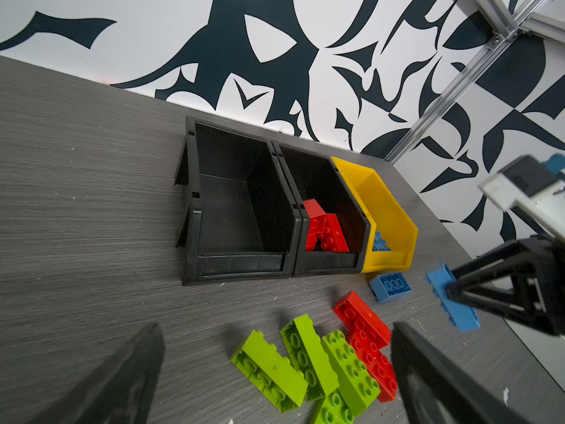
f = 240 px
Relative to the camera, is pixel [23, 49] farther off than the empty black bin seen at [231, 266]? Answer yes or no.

yes

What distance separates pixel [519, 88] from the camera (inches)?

roughly 24.6 inches

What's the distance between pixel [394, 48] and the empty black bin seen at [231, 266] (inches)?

roughly 24.6 inches

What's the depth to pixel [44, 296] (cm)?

roughly 18.5 centimeters

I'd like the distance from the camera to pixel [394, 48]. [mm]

roughly 570 millimeters

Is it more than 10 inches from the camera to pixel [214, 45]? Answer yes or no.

yes

